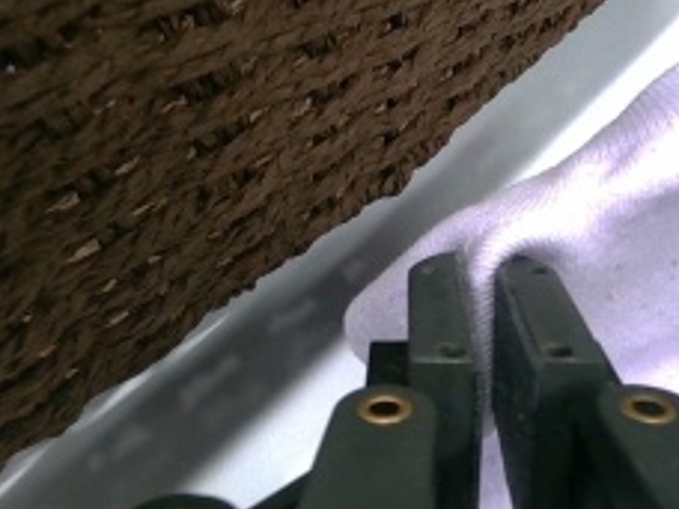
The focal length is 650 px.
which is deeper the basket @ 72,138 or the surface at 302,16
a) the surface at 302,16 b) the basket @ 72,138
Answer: a)
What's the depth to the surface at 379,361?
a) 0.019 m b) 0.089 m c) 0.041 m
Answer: b)
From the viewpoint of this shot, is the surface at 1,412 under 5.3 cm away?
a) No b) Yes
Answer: a)
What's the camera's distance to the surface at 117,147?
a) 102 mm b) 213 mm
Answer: a)
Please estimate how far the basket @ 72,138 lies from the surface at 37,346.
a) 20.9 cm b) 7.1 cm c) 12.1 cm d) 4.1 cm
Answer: d)
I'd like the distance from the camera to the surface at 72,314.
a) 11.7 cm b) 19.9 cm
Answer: a)
